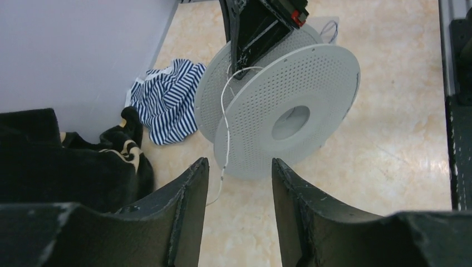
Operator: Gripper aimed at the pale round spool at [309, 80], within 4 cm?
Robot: no
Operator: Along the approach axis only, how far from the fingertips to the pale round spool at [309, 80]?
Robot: For the fingertips to be even with the pale round spool at [309, 80], the arm must advance 11.7 cm.
